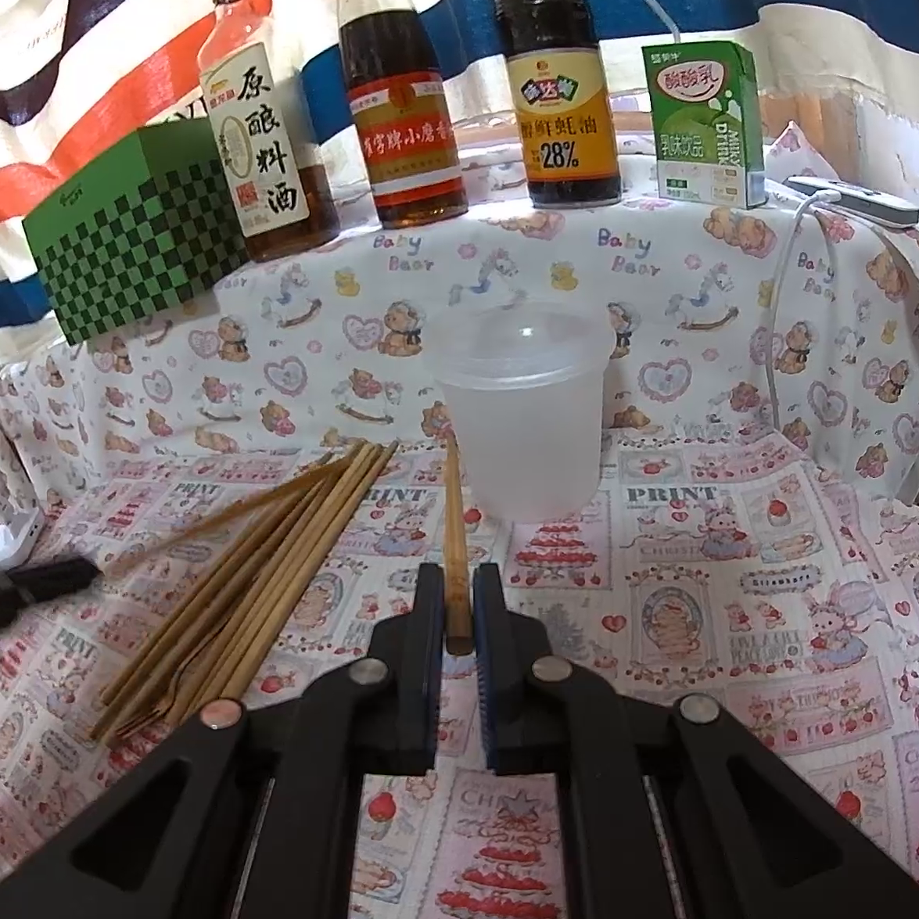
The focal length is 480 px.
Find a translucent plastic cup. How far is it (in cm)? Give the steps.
Location: (527, 426)
Edge pixels: (447, 409), (602, 415)
Size in the image = √((602 - 447)² + (415 - 409)²) = 155 px
True size ≈ 7.6 cm
Distance = focal length × true size / size in the image = 480 × 7.6 / 155 = 23.5 cm
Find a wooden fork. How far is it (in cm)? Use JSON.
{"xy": [146, 712], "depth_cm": 18.0}
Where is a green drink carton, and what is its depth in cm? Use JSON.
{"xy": [707, 121], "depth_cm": 20.1}
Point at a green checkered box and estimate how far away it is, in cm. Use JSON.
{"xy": [140, 238], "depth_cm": 25.0}
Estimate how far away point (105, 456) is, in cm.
40.9
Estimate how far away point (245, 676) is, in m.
0.196
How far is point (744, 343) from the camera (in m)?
0.258
